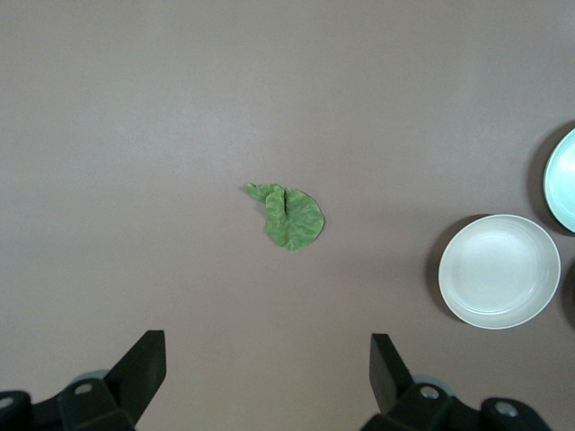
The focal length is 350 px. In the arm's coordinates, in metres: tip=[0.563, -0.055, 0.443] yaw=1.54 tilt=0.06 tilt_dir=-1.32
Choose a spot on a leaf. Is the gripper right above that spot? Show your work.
Leaf: at (294, 224)
Where the gripper would land: (298, 229)
Gap right in the image ≈ -0.007 m
Gap up in the image ≈ 0.009 m
Image right, in the arm's axes = (cos(yaw), sin(yaw)) = (cos(1.54), sin(1.54)) = (0.031, 1.000)
Image up, in the arm's axes = (-sin(yaw), cos(yaw)) = (-1.000, 0.031)
Move = gap right · image right + gap up · image up = -0.007 · (0.031, 1.000) + 0.009 · (-1.000, 0.031) = (-0.009, -0.007) m
Goal = tip + move = (0.563, -0.055) + (-0.009, -0.007) = (0.554, -0.062) m
Distance to move = √((-0.009)² + (-0.007)²) = 0.011 m
Lined up (within 0.02 m)? 0.011 < 0.02, so yes
